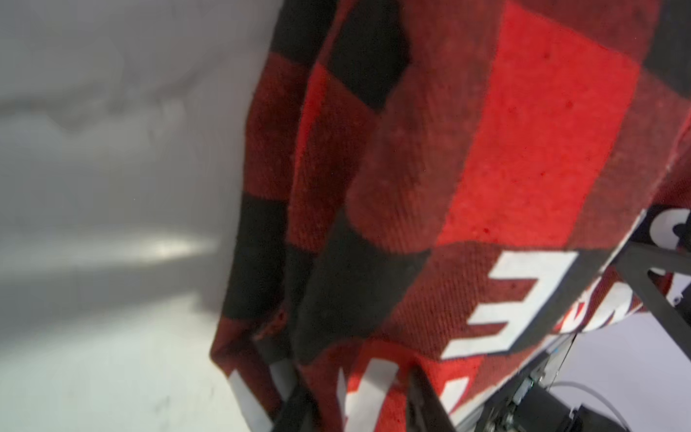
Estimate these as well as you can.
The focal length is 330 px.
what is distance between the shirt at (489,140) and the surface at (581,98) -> 2.0 centimetres.
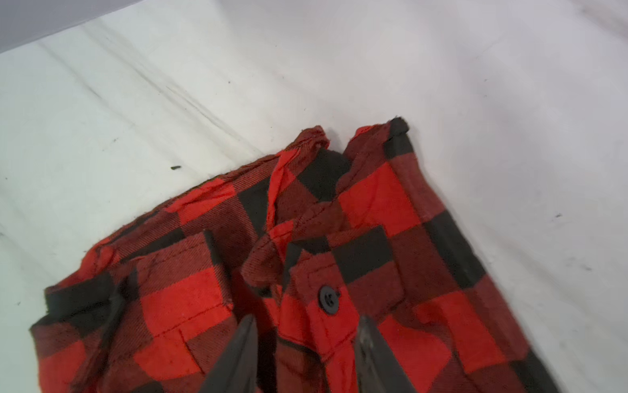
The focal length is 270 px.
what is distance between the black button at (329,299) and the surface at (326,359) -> 2.4 centimetres.
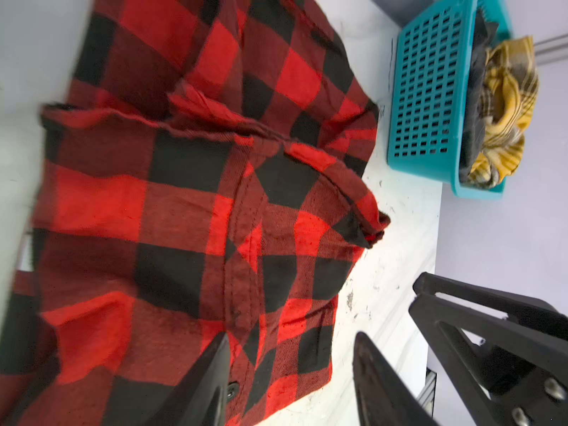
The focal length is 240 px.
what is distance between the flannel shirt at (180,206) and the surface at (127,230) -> 3.1 centimetres.
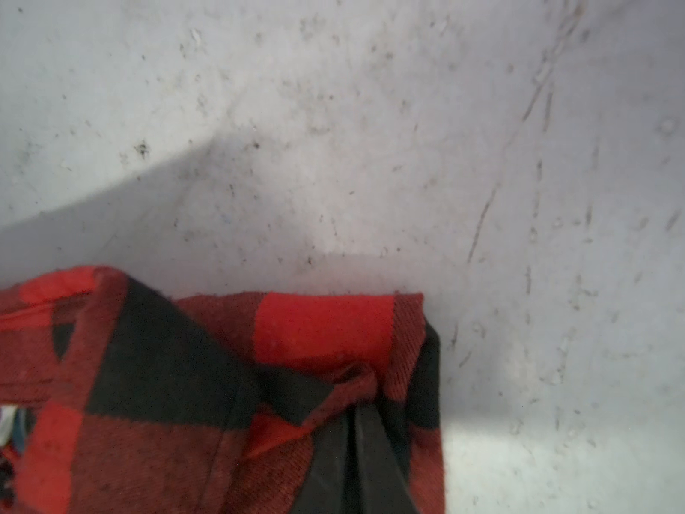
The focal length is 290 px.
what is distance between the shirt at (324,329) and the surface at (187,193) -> 6.9 centimetres.
